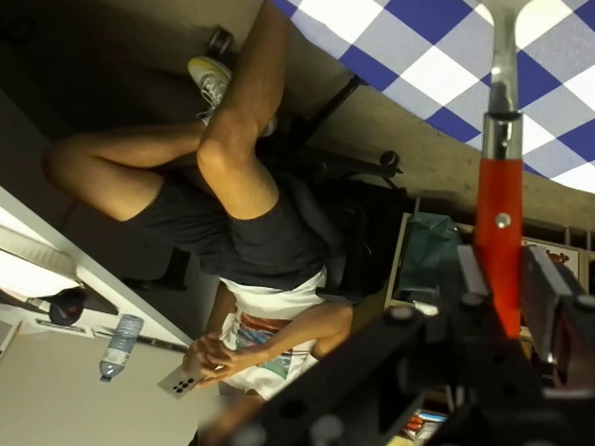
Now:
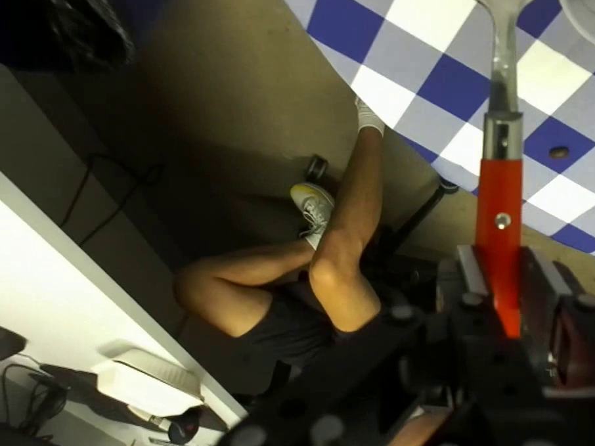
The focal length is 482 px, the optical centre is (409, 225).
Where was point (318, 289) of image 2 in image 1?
[206, 172]
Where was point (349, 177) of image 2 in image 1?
[246, 52]
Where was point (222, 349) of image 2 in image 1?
[113, 234]
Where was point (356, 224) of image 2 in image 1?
[252, 105]
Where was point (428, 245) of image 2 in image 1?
[343, 138]
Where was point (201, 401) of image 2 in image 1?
[78, 282]
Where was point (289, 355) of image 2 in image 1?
[183, 241]
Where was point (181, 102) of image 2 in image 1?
out of view
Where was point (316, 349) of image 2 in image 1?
[212, 238]
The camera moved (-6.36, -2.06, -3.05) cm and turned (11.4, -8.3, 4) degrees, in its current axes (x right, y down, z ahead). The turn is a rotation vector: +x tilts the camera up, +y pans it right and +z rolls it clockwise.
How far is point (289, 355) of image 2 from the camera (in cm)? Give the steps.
Same point in image 1: (183, 241)
Lens distortion: small
With the camera's turn undone = (183, 241) rotated by (-11.4, 8.3, -4) degrees = (263, 349)
Disparity in x = 263 - 289 = -26 px
Pixels from centre = 263 - 409 = -146 px
Depth = (focal length · move right - pixels from centre · move ahead) / disparity = (482 · (-6.36) - (-146) · (-3.05)) / (-26) = (-3065.52 - 445.3) / (-26) = -3510.82 / (-26) = 135.0 cm
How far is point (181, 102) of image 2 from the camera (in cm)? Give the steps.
Same point in image 1: out of view, so can't triangulate
Depth by eye ≈ 150.4 cm
